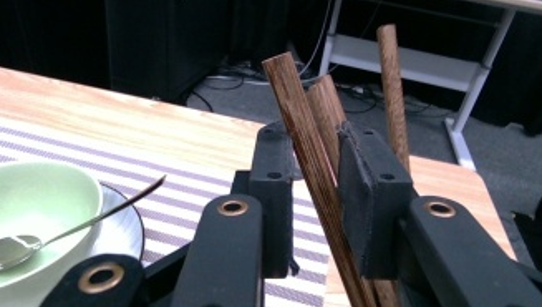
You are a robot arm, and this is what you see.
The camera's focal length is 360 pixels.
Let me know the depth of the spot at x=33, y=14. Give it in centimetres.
129.4cm.

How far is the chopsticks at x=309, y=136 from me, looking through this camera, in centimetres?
9.9cm.

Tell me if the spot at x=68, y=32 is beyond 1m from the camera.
Yes.

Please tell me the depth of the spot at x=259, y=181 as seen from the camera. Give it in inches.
3.0in.

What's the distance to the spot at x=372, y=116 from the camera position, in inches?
74.2in.

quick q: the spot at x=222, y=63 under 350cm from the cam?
Yes.

